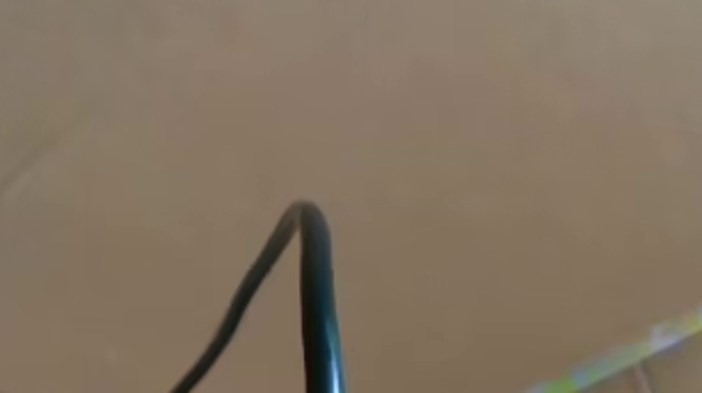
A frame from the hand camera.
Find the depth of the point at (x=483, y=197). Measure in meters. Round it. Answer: 0.66 m.
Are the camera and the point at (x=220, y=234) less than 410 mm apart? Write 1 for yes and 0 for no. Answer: 0
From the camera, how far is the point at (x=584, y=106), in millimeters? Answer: 597 mm.
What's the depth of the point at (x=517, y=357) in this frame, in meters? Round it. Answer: 0.90 m.
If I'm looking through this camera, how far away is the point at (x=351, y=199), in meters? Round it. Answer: 0.62 m.
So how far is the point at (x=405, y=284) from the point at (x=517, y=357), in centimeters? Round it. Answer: 25 cm.
